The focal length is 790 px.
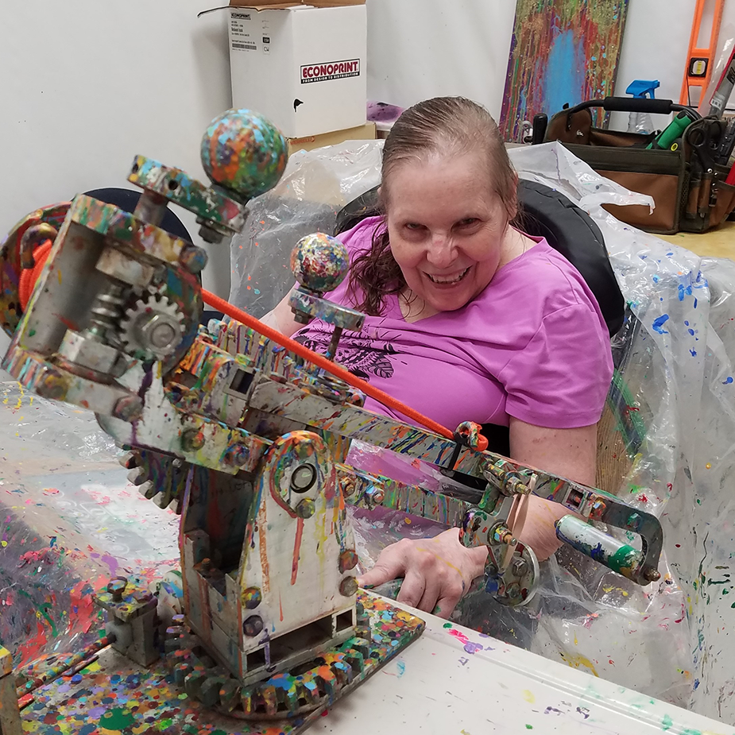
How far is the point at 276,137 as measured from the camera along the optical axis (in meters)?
0.46

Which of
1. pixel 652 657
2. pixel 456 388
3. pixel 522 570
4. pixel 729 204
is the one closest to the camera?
pixel 522 570

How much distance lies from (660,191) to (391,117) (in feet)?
3.48

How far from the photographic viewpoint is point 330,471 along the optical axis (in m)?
0.58

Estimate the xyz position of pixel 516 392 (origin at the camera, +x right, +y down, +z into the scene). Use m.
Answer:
(0.22, 0.04, 1.15)

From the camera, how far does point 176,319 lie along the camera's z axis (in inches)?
18.1

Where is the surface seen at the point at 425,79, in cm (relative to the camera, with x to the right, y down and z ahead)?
(20, -99, 271)

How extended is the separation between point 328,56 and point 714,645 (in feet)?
6.14

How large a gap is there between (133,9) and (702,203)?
1.61 m

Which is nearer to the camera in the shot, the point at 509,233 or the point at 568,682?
the point at 568,682

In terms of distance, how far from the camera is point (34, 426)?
111cm

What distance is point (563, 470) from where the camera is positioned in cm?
109

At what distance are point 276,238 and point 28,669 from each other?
1.32 metres

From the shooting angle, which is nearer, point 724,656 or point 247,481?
point 247,481

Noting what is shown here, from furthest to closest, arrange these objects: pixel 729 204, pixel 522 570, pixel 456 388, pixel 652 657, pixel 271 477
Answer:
pixel 729 204 > pixel 456 388 > pixel 652 657 > pixel 522 570 > pixel 271 477

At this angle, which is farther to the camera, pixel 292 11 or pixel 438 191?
pixel 292 11

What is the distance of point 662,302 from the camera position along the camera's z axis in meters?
1.34

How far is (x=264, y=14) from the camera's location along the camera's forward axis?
223cm

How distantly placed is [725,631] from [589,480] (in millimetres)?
484

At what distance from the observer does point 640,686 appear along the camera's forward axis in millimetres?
945

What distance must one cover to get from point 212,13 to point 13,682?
228 cm

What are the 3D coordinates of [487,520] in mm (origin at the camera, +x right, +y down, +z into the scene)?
(102, 129, 671)

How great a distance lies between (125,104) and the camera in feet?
7.36
